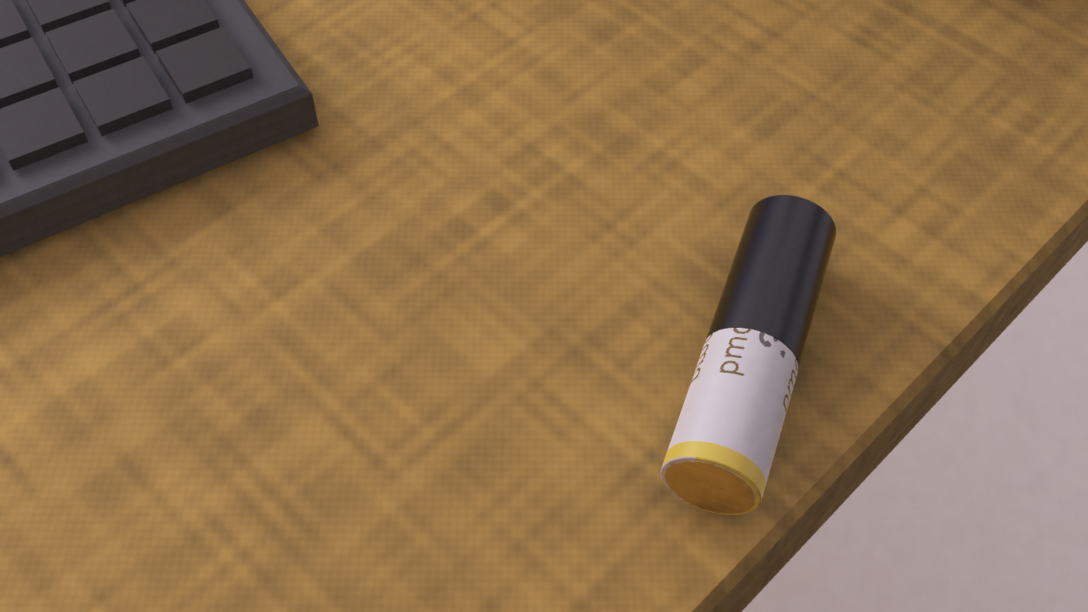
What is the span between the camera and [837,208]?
256mm

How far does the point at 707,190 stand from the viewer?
0.259m

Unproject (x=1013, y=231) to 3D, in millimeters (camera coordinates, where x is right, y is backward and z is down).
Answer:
(102, -253, -16)

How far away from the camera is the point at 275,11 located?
11.57 inches

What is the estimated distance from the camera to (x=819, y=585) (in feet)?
3.527

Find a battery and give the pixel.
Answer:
(751,358)

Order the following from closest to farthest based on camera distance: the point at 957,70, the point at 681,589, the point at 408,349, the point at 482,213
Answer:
the point at 681,589 < the point at 408,349 < the point at 482,213 < the point at 957,70

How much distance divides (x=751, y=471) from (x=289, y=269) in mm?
106

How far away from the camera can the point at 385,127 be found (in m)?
0.270

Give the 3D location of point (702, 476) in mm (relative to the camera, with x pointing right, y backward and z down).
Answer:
(28, -203, 30)

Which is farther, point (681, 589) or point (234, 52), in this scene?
point (234, 52)

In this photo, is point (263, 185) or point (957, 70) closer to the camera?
point (263, 185)

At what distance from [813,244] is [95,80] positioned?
0.518ft

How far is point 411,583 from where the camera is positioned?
0.204 meters

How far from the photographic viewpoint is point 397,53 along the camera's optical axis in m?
0.285

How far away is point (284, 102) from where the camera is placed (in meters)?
0.257

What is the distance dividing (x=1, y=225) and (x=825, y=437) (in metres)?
0.171

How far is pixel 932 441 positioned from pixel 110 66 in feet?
3.436
